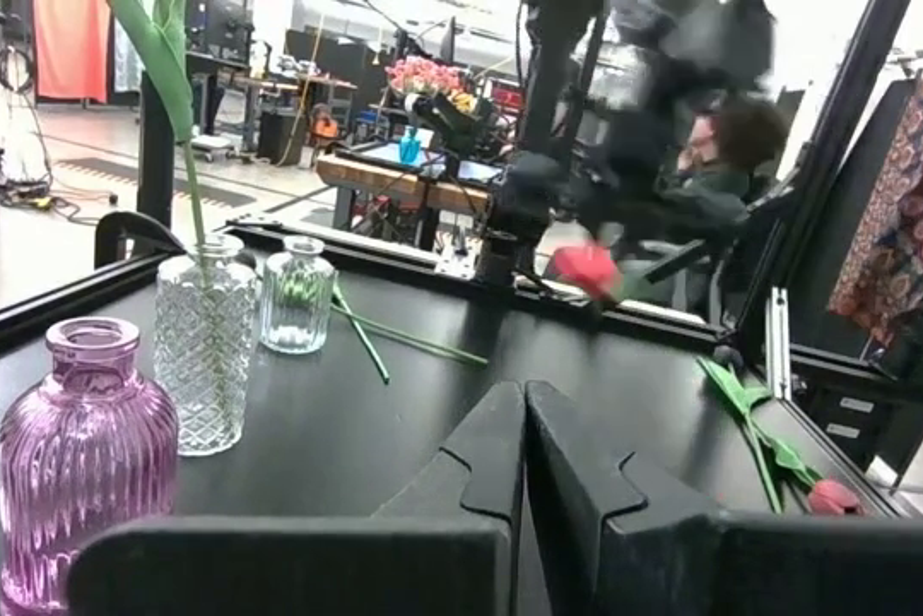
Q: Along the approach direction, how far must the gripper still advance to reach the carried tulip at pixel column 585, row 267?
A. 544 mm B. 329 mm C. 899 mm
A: B
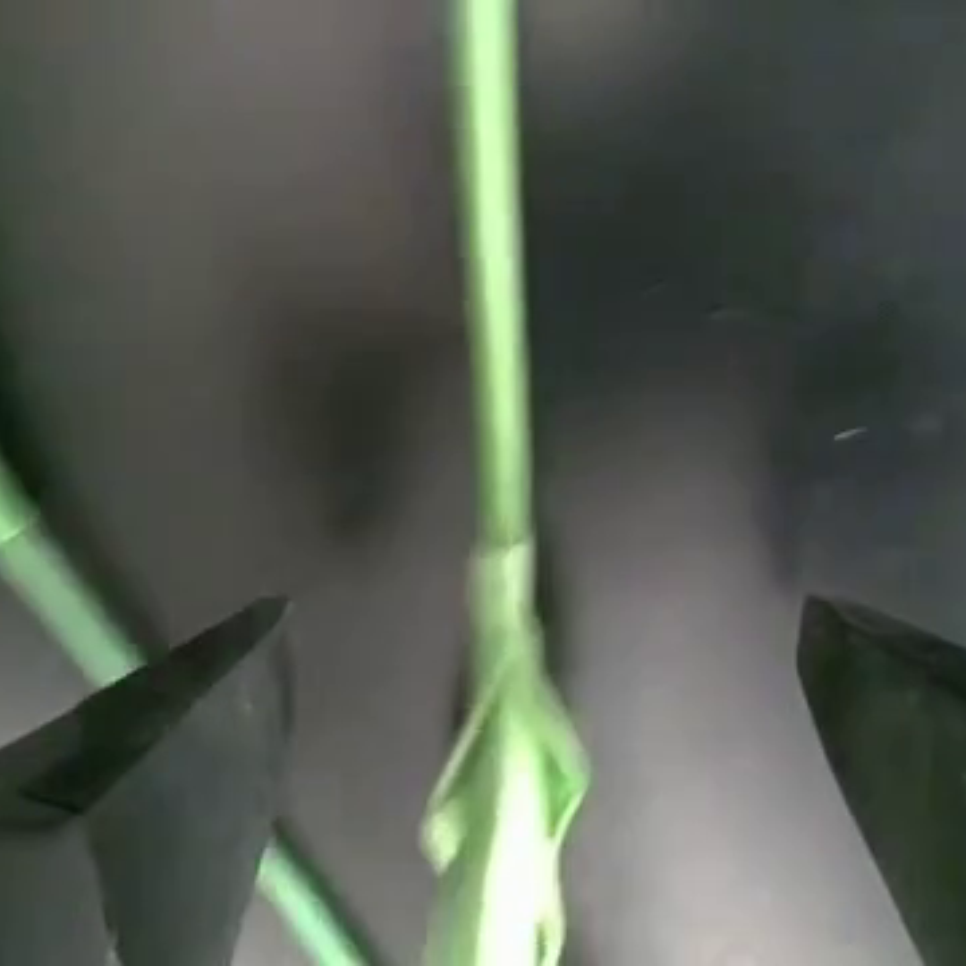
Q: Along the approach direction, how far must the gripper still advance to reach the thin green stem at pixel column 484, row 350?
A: 16 mm
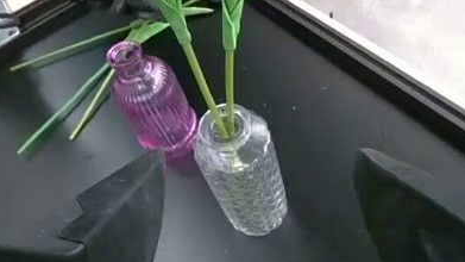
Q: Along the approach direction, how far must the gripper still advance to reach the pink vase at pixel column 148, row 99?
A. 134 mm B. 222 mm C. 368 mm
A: B
